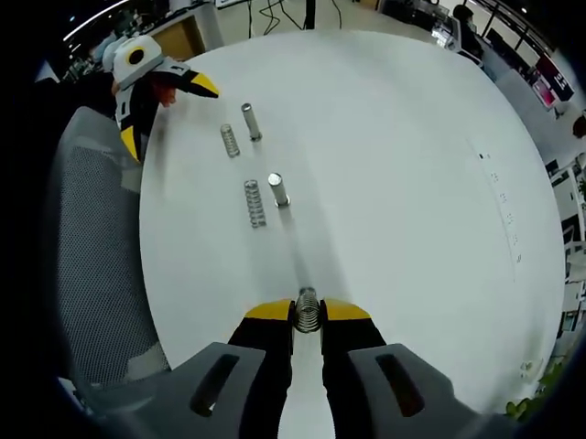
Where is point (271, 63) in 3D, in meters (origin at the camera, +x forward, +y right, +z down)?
(0.294, -0.056, -0.305)

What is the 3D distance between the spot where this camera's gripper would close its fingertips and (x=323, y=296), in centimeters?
6.5

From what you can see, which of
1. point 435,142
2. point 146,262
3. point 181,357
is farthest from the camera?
point 435,142

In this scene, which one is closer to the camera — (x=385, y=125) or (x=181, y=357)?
(x=181, y=357)

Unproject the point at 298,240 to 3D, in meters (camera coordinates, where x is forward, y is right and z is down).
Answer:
(0.201, -0.001, 0.025)

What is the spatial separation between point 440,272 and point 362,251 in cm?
11.2

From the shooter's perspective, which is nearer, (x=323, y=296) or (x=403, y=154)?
(x=323, y=296)

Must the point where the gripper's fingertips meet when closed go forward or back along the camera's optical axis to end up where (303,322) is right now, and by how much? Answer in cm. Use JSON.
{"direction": "back", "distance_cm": 2.3}

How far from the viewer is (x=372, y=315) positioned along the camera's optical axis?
0.579 ft

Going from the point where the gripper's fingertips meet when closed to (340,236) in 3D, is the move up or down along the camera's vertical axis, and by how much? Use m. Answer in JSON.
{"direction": "up", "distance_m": 0.041}

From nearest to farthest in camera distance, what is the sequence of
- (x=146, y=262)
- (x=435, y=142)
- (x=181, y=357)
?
(x=181, y=357) → (x=146, y=262) → (x=435, y=142)

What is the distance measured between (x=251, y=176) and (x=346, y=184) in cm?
11.2

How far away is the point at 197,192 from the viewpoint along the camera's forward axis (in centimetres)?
22.0

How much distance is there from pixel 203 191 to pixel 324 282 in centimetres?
17.8

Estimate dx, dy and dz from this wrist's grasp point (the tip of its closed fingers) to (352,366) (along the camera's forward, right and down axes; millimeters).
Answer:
(-77, 13, -13)

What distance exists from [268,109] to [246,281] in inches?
9.29

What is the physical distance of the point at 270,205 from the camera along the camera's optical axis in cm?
21.3

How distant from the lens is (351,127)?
9.50 inches

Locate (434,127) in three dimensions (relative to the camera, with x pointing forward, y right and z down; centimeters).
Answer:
(24.6, 22.9, -15.2)

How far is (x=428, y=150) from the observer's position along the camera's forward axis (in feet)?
0.761

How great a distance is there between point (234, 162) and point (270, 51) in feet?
1.016

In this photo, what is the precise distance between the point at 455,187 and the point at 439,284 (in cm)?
14.4

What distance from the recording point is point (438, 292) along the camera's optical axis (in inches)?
7.02

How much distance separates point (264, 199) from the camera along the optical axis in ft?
0.704

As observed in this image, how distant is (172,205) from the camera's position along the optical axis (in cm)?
21.7

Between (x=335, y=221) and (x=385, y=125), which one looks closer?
(x=335, y=221)

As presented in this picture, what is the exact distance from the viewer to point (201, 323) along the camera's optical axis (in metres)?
0.177
